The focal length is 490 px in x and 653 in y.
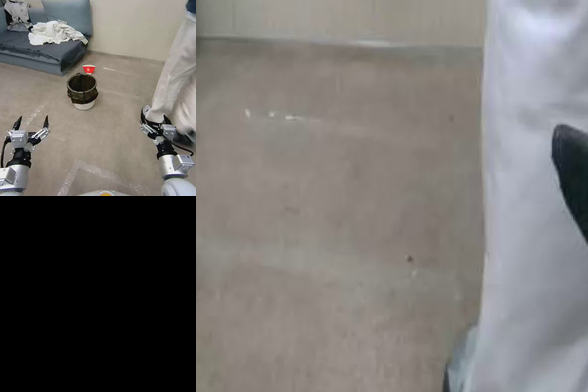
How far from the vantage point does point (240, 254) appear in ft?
2.643

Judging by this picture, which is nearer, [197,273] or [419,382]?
[419,382]

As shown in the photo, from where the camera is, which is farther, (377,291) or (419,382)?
(377,291)

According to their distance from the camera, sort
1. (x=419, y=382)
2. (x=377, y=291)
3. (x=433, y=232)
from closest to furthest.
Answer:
1. (x=419, y=382)
2. (x=377, y=291)
3. (x=433, y=232)

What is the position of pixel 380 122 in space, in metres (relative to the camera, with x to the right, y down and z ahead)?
(-0.029, -0.131, 1.156)

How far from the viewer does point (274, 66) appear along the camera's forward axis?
1396 mm

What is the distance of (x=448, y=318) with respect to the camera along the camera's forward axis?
2.360 feet

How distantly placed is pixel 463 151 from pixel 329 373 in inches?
21.16

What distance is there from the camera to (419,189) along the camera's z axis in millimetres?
959

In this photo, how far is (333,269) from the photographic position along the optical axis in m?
0.789

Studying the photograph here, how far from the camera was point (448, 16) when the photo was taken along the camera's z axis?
1.463m

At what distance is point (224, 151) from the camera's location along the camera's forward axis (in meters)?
1.053

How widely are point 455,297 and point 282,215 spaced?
33.4cm

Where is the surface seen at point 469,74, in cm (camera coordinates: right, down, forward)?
(20.3, -24.9, 136.4)

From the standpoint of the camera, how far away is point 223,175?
980mm

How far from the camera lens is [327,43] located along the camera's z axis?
1.530 metres

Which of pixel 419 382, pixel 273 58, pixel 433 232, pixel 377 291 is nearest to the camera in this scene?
pixel 419 382

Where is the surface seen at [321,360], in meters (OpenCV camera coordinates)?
(-0.096, 0.164, 0.654)

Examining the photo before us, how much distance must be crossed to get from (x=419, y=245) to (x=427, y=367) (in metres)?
0.209

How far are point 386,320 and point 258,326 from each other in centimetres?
18.3

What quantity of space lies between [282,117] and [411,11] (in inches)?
20.50

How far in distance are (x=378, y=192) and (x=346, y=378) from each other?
0.363m
